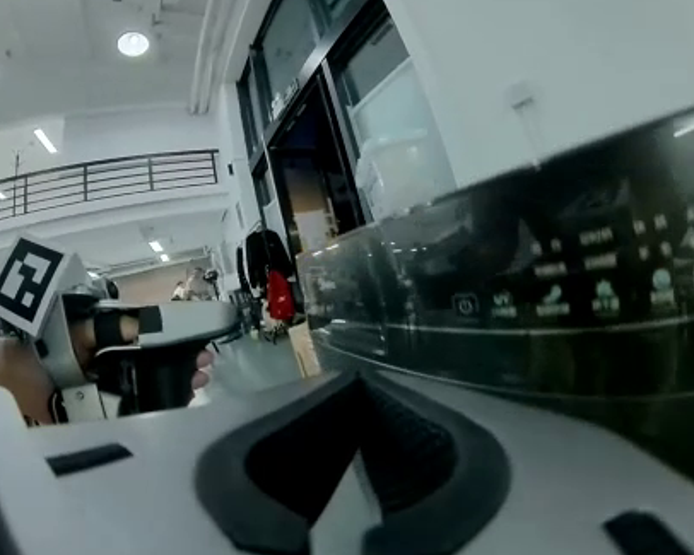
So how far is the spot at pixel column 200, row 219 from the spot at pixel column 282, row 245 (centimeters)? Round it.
267 centimeters

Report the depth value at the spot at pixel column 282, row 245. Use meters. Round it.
3.41 meters

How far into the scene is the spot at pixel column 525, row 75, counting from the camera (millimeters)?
629 millimeters

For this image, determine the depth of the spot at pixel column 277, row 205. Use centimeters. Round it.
335 centimeters

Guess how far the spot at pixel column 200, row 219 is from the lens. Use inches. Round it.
190 inches

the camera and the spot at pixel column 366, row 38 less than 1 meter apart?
nope

